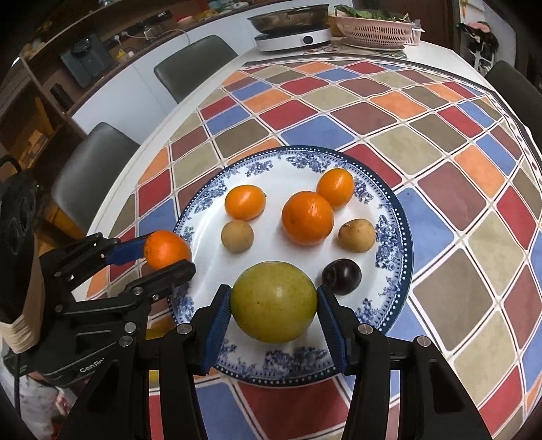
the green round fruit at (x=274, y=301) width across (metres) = 0.046
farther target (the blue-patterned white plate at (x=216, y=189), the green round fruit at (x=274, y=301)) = blue-patterned white plate
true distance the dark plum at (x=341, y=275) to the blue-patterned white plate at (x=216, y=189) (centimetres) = 15.4
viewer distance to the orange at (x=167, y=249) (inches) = 5.3
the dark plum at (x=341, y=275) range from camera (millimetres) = 126
